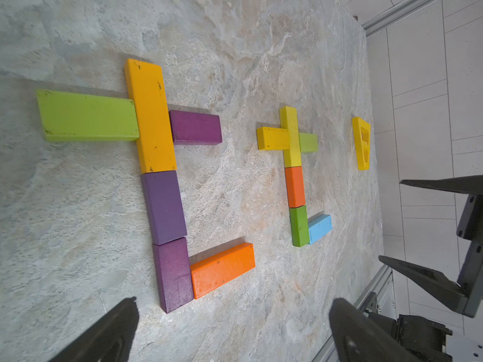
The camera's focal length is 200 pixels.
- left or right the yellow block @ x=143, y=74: Left.
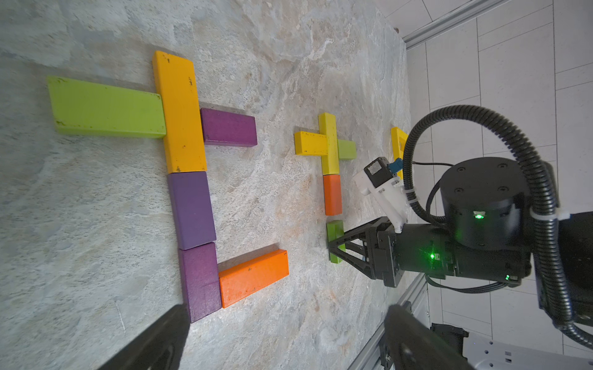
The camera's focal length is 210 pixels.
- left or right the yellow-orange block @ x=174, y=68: Left.
